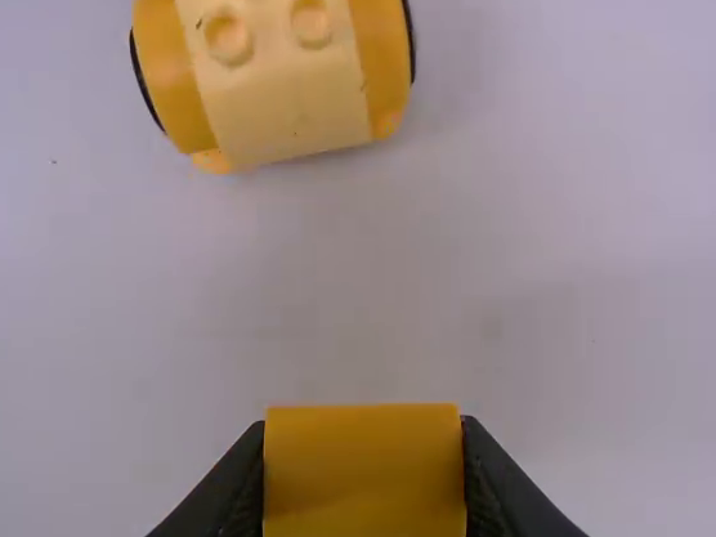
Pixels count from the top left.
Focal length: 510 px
Would you say the surface at (347, 174) sits under 100 mm away from the camera? Answer yes or no. No
Would you say the surface at (482, 295) sits under 70 mm away from the camera? Answer yes or no. No
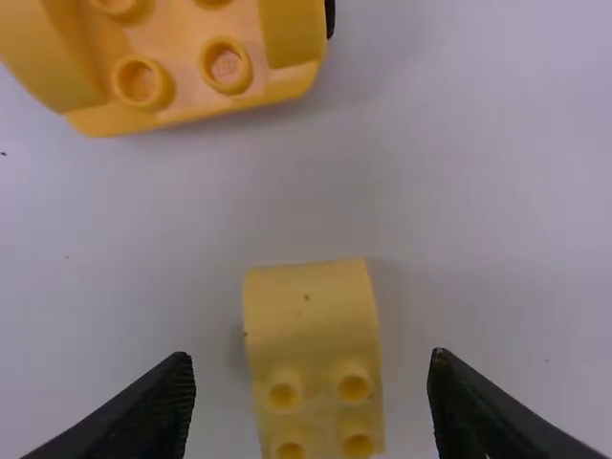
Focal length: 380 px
Would you say the surface at (590, 97) sits under 44 mm away from the camera? Answer yes or no. No
Would you say the surface at (158, 401) sits under 56 mm away from the camera? Answer yes or no. No
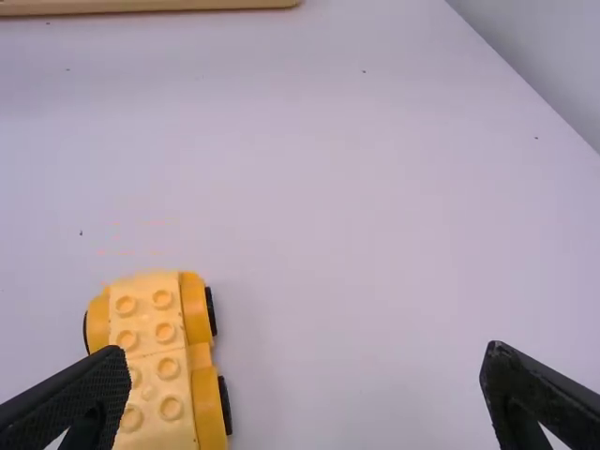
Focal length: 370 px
Would you say the surface at (247, 436) sits under 80 mm away from the camera? Answer yes or no. No
Would you say the surface at (300, 255) sits under 600 mm away from the camera? Answer yes or no. Yes
